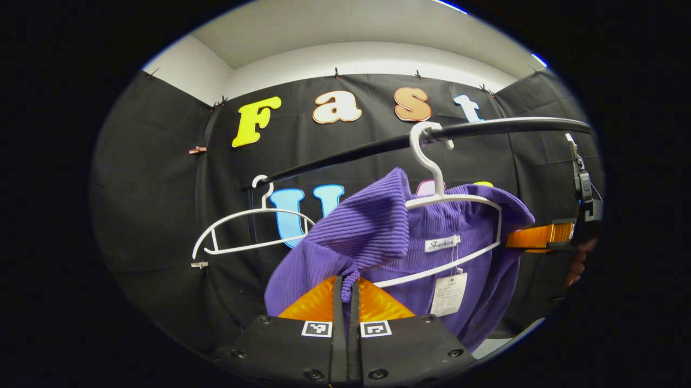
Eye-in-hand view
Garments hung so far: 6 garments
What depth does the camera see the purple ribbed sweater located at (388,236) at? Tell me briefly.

Depth: 12.7 centimetres.

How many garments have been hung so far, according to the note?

According to the note, 6 garments have been hung so far.

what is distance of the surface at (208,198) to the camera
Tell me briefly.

I'd estimate 71.5 centimetres.

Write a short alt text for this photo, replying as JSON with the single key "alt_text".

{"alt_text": "Fisheye view of a gripper holding a garment on a hanger in front of a dark curtain with colorful letters"}

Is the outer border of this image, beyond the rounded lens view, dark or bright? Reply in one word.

Dark

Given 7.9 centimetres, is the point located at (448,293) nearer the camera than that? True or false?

false

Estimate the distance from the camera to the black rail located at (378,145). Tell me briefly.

20.0 centimetres, roughly.

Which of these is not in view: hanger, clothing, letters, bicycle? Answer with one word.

Bicycle

